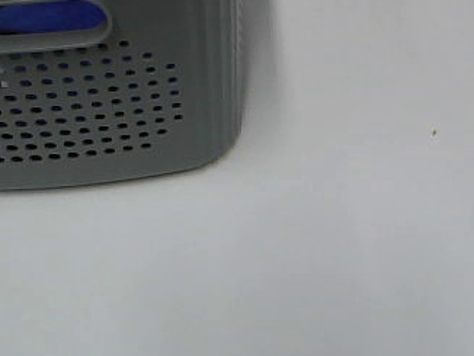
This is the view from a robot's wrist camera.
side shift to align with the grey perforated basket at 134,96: 71 mm to the left
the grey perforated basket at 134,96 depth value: 384 mm
